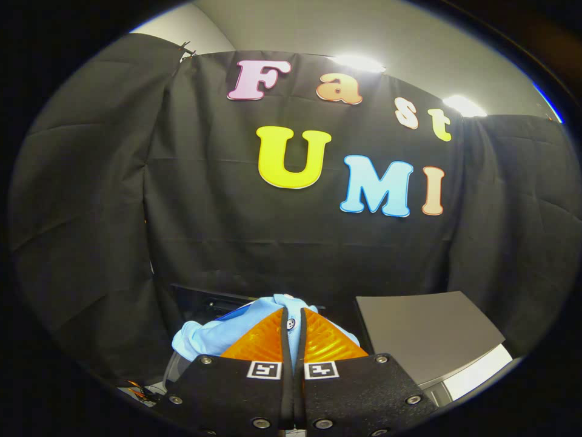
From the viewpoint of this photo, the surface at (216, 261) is 33.4 inches away.
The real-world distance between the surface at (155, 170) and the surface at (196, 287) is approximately 25.0 inches.
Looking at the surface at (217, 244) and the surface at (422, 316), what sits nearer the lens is the surface at (422, 316).
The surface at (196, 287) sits 32.6 inches from the camera.
